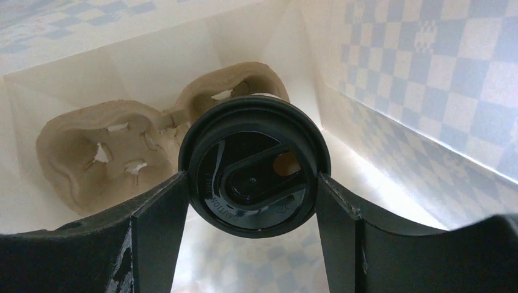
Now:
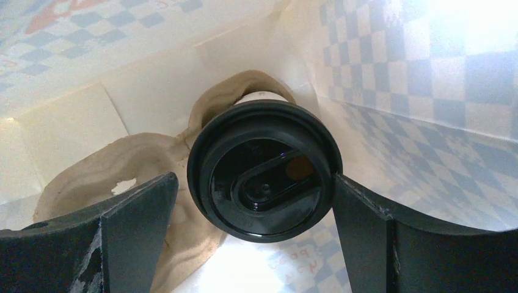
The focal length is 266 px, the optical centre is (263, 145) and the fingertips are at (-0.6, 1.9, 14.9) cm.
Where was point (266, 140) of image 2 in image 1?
[256, 134]
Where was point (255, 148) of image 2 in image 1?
[244, 140]
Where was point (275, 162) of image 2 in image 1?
[262, 156]
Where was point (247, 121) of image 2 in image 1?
[240, 114]
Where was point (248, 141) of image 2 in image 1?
[238, 133]
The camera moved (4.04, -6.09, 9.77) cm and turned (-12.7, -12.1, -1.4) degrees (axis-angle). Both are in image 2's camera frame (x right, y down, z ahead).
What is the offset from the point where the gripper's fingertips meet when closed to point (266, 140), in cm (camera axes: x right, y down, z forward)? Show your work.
Match in image 1: (256, 134)
Lens distortion: small
Without the rotation = (256, 134) rotated by (12.7, 12.1, 1.4) degrees = (315, 73)
Parallax in y = 73 - 140 = -67 px
Pixels from centre = 73 - 145 = -72 px
Depth = (focal length * move down - pixels from centre * move ahead) / parallax = (266 * (-6.09) - (-72) * 9.77) / (-67) = (-1619.94 - (-703.44)) / (-67) = -916.5 / (-67) = 13.7 cm
Right of the camera = (x - centre x) * depth / focal length = (266 - 263) * 13.7 / 266 = 0.2 cm
Down from the camera = (y - centre y) * depth / focal length = (140 - 145) * 13.7 / 266 = -0.3 cm
From the fingertips = (right, down, depth) - fingertips = (0.2, -0.3, 13.7) - (-0.6, 1.9, 14.9) = (0.8, -2.2, -1.2) cm
Would closing now pinch that exact spot? no
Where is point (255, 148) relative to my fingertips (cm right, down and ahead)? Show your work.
Match in image 1: (244, 140)
Lens distortion: small
Without the rotation = (244, 140) rotated by (12.7, 12.1, 1.4) degrees = (302, 80)
Parallax in y = 80 - 148 = -68 px
Pixels from centre = 80 - 145 = -65 px
Depth = (focal length * move down - pixels from centre * move ahead) / parallax = (266 * (-6.09) - (-65) * 9.77) / (-68) = (-1619.94 - (-635.05)) / (-68) = -984.89 / (-68) = 14.5 cm
Right of the camera = (x - centre x) * depth / focal length = (255 - 263) * 14.5 / 266 = -0.4 cm
Down from the camera = (y - centre y) * depth / focal length = (148 - 145) * 14.5 / 266 = 0.2 cm
From the fingertips = (right, down, depth) - fingertips = (-0.4, 0.2, 14.5) - (-0.6, 1.9, 14.9) = (0.2, -1.7, -0.4) cm
Would closing now pinch that exact spot? maybe
